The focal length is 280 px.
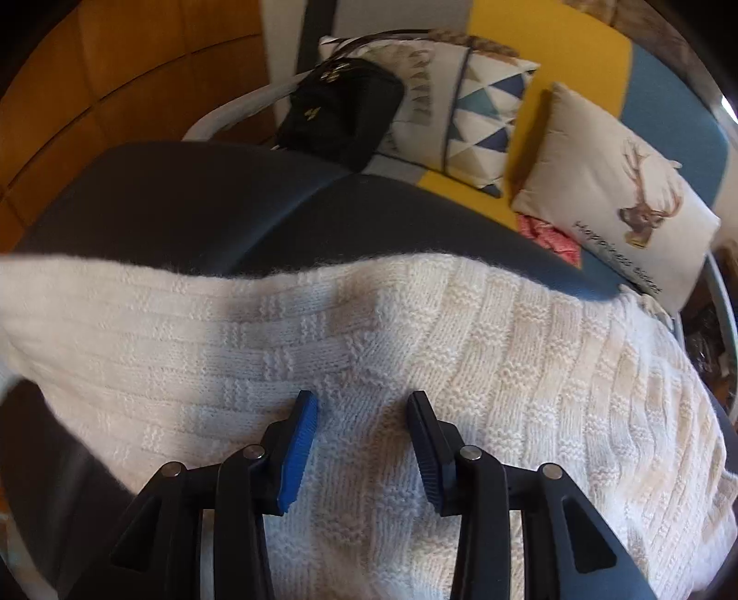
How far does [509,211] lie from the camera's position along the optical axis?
487 mm

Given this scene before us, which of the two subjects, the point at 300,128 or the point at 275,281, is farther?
the point at 300,128

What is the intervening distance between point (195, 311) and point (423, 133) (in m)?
0.526

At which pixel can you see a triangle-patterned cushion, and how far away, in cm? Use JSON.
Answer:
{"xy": [485, 115], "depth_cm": 38.1}

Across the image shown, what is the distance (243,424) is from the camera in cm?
11.7

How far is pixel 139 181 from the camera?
0.260m

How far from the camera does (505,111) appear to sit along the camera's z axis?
14.45 inches

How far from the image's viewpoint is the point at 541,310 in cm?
13.1

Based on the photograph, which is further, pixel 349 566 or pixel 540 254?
pixel 540 254

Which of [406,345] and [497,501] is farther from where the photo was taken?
[406,345]

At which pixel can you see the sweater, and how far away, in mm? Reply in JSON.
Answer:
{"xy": [461, 333], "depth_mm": 128}

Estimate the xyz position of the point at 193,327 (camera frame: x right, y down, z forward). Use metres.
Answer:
(-0.101, 0.002, 0.148)

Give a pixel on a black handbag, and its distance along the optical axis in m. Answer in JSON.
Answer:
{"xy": [341, 110], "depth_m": 0.408}

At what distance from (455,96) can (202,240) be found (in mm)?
494

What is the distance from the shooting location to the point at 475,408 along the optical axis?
111mm

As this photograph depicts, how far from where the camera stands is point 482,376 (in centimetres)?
11.8

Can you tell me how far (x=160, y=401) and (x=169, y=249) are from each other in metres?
0.129

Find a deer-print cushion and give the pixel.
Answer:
(622, 184)

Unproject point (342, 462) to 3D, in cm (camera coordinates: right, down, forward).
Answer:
(-0.9, 5.5, 10.4)

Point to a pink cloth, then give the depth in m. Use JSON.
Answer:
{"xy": [548, 235], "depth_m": 0.436}

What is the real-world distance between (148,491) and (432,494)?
0.084 meters

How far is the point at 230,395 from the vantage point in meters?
0.127
